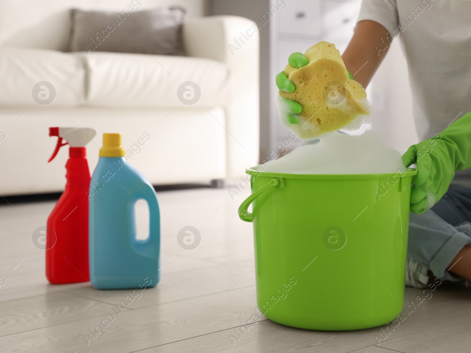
(1) From the camera's point of view, which is nearer: the red spray bottle at (70,212) or the yellow sponge at (324,92)? Reply in plain English.
Solution: Should be the yellow sponge.
(2) In this picture, how far from the camera is the green plastic bucket at (329,248)? Reply in plain English.
Solution: That's 1.49 m.
(3) Work out which of the gray throw pillow at (128,31) and the blue detergent bottle at (120,223) is closer to the camera. Reply in plain English.
Solution: I'd say the blue detergent bottle.
